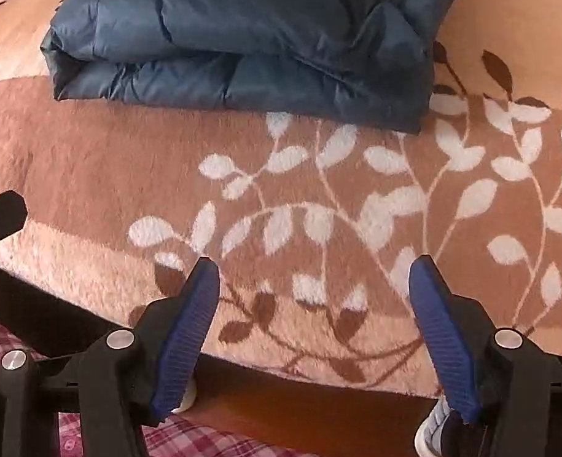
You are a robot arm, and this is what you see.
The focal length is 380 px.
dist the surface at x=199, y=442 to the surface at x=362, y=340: 147 mm.
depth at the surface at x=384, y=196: 197 mm.
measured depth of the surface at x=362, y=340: 176 mm.
